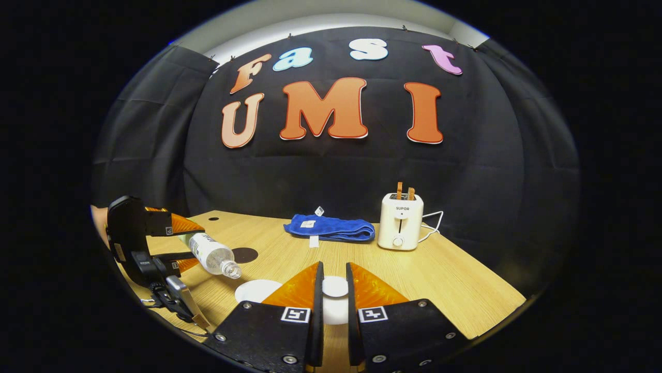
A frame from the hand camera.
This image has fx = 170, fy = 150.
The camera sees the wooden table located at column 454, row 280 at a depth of 21.8 centimetres.
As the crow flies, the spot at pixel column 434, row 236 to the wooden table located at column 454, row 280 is 25.0 centimetres.
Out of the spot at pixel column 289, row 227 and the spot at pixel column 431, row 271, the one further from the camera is the spot at pixel column 289, row 227.
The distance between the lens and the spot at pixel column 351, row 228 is 51.2 centimetres.
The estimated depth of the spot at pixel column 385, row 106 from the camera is 50.5 centimetres.
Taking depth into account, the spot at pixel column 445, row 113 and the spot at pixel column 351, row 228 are 58.8 centimetres apart.
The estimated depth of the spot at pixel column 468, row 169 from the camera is 45.3 centimetres.
